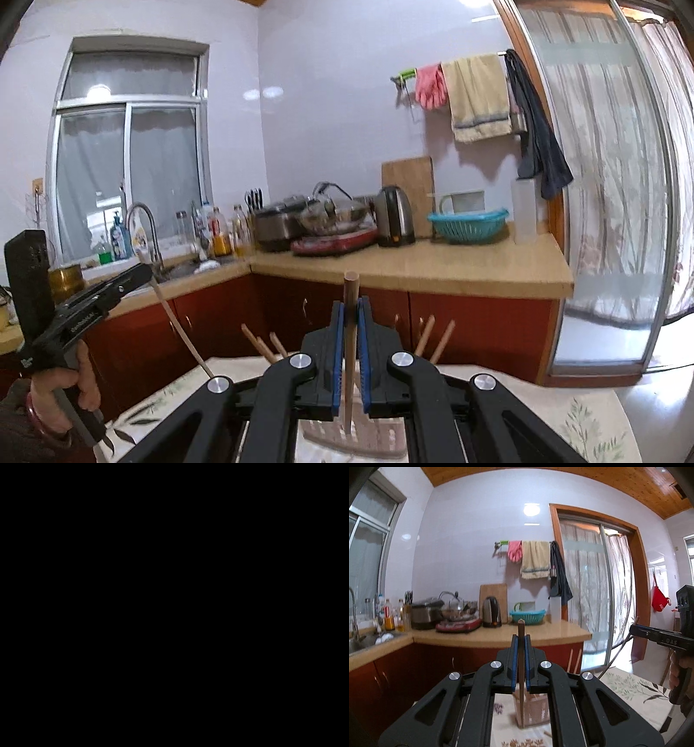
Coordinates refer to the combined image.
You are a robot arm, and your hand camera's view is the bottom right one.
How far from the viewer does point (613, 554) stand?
1.453 meters

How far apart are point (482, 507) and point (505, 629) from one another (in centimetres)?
135.2

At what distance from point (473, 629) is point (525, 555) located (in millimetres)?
741

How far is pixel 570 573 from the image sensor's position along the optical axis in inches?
57.20

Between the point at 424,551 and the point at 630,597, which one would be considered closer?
the point at 424,551

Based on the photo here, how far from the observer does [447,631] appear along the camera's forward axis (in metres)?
0.767

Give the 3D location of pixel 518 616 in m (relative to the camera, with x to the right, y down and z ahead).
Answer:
(-0.022, 0.073, 0.966)

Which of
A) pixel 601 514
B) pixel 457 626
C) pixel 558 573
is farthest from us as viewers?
pixel 601 514

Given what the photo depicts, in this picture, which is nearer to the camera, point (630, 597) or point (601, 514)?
point (601, 514)

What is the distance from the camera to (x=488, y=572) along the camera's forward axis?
3.923 feet

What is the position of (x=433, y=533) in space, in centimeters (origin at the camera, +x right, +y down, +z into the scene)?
(-106.2, -88.0, 115.8)

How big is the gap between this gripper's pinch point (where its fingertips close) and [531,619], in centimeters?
84.1

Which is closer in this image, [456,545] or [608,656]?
[456,545]

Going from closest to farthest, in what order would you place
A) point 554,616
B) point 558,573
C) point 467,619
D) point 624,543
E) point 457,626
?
point 457,626, point 467,619, point 554,616, point 558,573, point 624,543

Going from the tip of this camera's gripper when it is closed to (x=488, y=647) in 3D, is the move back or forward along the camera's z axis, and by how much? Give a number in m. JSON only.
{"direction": "forward", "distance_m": 0.515}

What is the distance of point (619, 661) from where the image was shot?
1471 mm

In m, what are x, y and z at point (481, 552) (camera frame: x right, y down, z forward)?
(-0.396, -0.516, 1.186)

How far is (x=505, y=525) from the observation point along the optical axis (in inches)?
46.35

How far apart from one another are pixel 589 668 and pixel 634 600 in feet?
4.103

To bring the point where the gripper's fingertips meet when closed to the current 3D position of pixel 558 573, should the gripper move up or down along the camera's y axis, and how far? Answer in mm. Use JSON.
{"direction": "up", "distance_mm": 317}

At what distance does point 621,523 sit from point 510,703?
2.304m

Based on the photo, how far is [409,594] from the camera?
85.9cm

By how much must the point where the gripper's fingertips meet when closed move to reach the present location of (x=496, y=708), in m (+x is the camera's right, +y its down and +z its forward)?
(-0.092, 0.342, 0.248)

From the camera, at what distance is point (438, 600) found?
37.25 inches

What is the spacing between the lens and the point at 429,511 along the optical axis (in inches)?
44.73

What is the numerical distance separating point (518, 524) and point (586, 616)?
4.287ft
